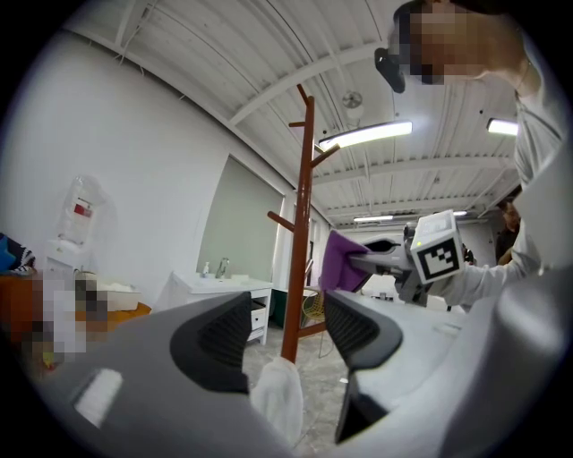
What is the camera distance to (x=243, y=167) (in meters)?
1.94

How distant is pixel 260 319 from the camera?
1.32 meters

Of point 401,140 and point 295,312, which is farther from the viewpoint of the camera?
point 401,140

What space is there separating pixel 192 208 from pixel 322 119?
1907 mm

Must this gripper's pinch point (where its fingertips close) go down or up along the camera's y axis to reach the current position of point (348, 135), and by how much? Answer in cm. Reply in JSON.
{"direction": "up", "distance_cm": 111.3}

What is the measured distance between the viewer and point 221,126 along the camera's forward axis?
5.022 feet

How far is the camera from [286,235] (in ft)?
8.66

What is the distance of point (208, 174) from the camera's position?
4.676 feet

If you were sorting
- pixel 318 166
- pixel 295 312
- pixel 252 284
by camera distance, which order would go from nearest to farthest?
pixel 295 312, pixel 252 284, pixel 318 166

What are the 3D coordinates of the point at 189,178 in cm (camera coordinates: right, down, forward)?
(-107.8, -53.5, 123.1)

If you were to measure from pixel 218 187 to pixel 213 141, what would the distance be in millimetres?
626

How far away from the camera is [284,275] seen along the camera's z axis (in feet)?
8.09

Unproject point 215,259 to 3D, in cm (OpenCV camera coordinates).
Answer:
(-87.3, 39.0, 147.5)

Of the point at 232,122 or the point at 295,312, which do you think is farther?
the point at 232,122

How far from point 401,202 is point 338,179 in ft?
7.00

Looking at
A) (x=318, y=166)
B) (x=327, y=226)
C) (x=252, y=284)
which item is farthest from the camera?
(x=327, y=226)

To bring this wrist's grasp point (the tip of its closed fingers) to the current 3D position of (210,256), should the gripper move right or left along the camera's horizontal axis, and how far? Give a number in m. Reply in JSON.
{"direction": "left", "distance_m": 0.911}

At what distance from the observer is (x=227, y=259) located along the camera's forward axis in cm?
140.5

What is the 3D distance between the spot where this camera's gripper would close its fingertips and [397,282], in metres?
0.21

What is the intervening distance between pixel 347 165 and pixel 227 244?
236.0 centimetres

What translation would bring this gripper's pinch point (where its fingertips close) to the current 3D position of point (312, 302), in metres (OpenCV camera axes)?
(0.332, 1.036, 1.669)

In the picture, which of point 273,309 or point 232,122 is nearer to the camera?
point 232,122

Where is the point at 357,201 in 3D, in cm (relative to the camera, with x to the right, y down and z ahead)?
(185.1, -68.8, 334.4)

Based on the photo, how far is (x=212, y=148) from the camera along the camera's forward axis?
144.7 centimetres

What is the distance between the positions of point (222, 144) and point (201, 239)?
1293mm

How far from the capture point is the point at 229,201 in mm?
1701

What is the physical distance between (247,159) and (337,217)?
3298 millimetres
